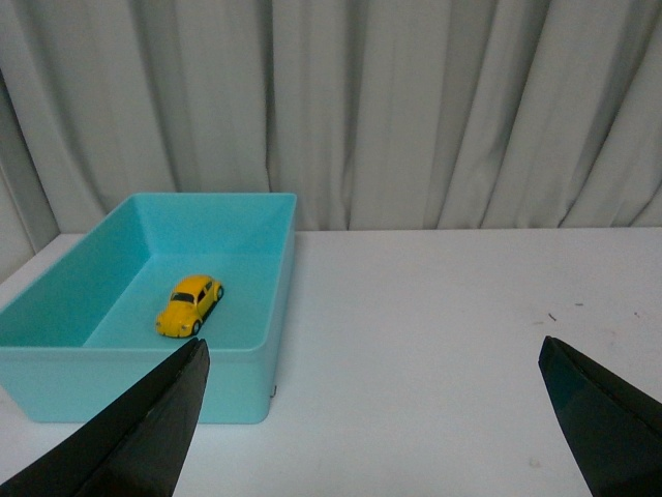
Q: If this photo were printed as a transparency, would the toy appear on the right or left when viewed face-up?
A: Left.
Q: For someone standing in front of the camera and facing it, is the toy to their left or right?
A: Right.
